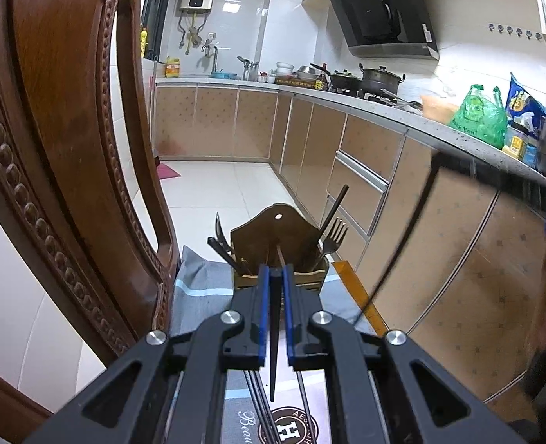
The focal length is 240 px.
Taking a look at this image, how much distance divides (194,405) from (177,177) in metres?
1.98

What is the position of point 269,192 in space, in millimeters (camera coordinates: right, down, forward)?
(-24, -223, 1820)

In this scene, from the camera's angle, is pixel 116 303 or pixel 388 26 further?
pixel 388 26

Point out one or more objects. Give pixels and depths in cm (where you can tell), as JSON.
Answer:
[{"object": "dark chopstick", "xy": [274, 337]}, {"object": "cloth", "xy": [200, 287], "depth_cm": 45.1}, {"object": "fork", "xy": [330, 237], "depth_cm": 36.1}, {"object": "wooden holder", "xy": [280, 231], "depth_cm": 37.1}, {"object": "wooden chair", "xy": [60, 165]}]

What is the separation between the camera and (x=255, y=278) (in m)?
0.33

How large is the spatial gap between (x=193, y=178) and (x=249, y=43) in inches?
61.18

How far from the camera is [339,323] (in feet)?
0.26

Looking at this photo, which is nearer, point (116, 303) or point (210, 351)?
point (210, 351)

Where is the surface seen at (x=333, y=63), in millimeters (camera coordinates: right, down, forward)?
(576, -1492, 1873)

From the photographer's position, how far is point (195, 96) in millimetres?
1828

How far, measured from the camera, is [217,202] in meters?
1.59

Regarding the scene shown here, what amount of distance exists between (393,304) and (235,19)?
274.7cm

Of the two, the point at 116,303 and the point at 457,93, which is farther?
the point at 457,93

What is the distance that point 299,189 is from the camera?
164.7 centimetres

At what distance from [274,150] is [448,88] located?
1569mm

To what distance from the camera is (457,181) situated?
527 millimetres

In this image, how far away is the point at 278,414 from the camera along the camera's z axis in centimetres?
26.0

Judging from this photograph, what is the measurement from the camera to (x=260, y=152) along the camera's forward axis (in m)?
2.29
